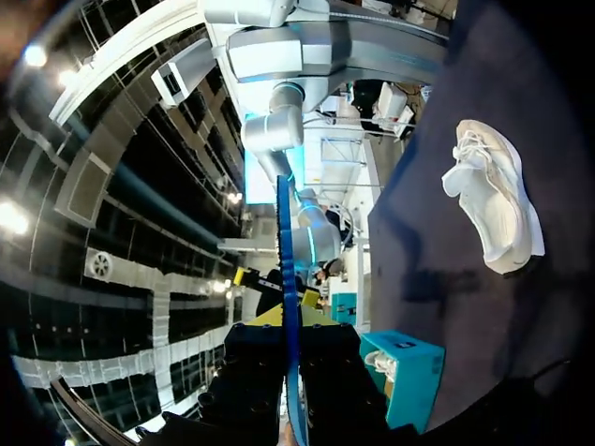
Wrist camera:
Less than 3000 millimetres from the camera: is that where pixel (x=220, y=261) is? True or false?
false
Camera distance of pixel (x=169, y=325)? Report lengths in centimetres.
roughly 361.0 centimetres
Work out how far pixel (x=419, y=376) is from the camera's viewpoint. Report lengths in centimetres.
roughly 28.7 centimetres
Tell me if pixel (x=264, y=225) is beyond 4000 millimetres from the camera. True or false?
true
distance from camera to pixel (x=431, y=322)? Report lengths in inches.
roughly 15.7 inches
